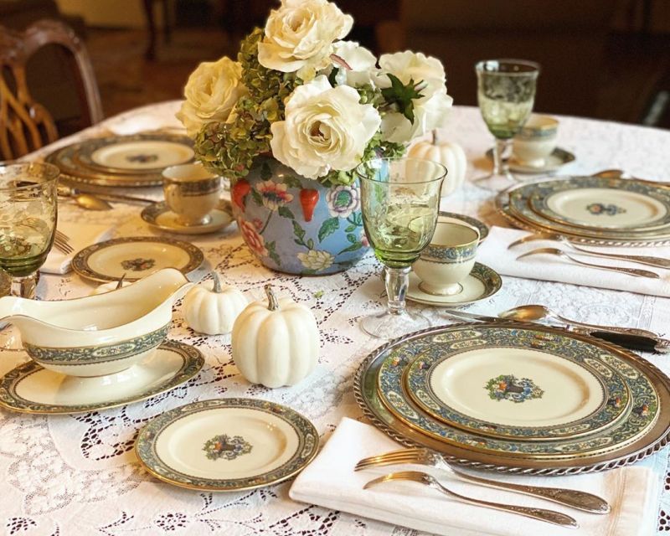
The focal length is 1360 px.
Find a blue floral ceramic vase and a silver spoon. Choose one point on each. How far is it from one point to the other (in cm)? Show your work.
Blue floral ceramic vase: pixel (298, 220), depth ≈ 152.0 cm
Silver spoon: pixel (549, 314), depth ≈ 143.0 cm
Difference across the image ≈ 28.5 cm
Depth difference = 152.0 − 143.0 = 9.0 cm
Total distance = √(difference across the image² + depth difference²) = √(28.5² + 9.0²) = 29.9 cm
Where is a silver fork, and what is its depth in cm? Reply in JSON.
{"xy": [517, 488], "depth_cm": 113.8}
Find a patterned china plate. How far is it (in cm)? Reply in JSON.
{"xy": [517, 389], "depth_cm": 127.1}
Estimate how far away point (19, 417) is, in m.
1.26
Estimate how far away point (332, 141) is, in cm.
138.0
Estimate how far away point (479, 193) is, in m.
1.85
